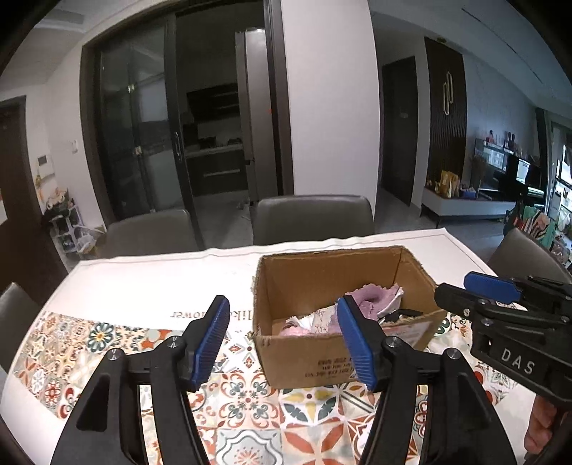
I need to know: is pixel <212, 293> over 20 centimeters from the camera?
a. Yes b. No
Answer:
a. Yes
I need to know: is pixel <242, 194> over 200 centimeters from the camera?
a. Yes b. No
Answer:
a. Yes
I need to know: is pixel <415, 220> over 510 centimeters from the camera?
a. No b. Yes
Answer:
a. No
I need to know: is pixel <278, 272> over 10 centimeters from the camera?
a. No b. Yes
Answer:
b. Yes
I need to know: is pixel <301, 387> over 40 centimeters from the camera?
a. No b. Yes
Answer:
a. No
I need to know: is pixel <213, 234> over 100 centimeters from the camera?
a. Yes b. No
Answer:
a. Yes
